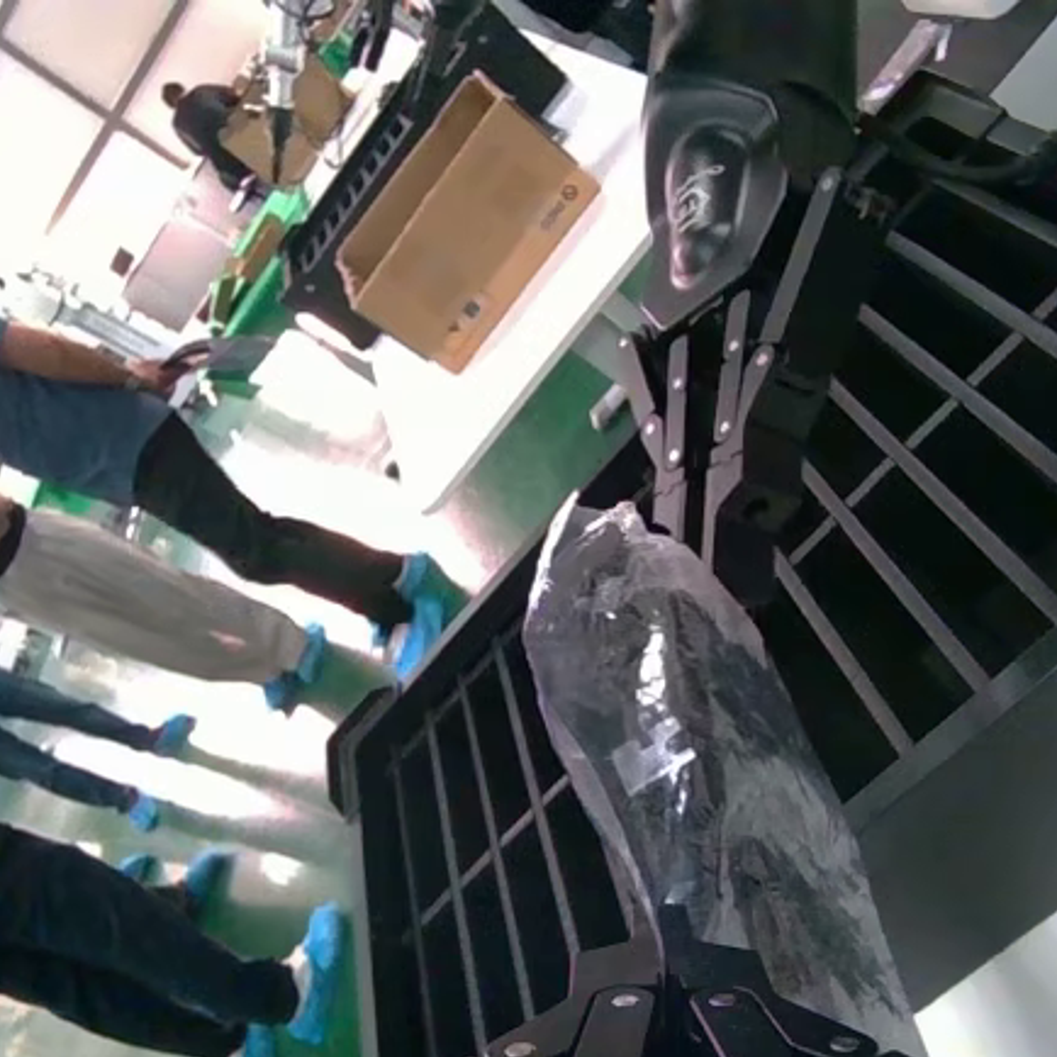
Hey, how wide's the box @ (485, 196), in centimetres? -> Maybe 29.2 centimetres.
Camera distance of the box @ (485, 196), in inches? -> Its depth is about 44.1 inches.
